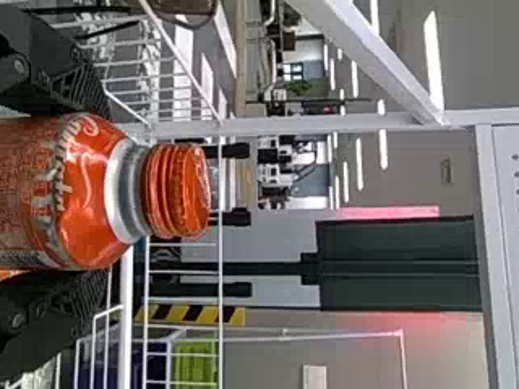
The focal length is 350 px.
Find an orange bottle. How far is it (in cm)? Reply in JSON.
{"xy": [90, 190], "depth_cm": 12.3}
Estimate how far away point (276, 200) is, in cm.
866.8
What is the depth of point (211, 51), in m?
4.91
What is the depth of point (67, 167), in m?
0.12
